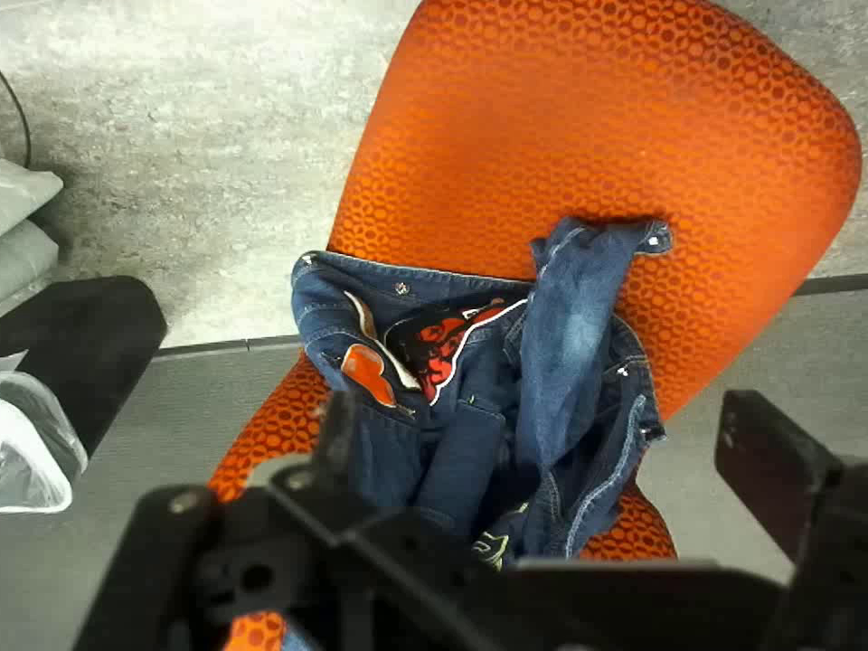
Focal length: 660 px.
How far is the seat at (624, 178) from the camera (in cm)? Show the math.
Physical span: about 49.7 cm
Edges: (392, 60), (808, 272)
Span in the image = sqrt((808 - 392)^2 + (272 - 60)^2) = 467 px
Depth = focal length * physical span / span in the image = 660 * 49.7 / 467 = 70.2 cm
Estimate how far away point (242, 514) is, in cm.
11.4
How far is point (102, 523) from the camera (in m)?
2.17
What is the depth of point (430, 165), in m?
0.70
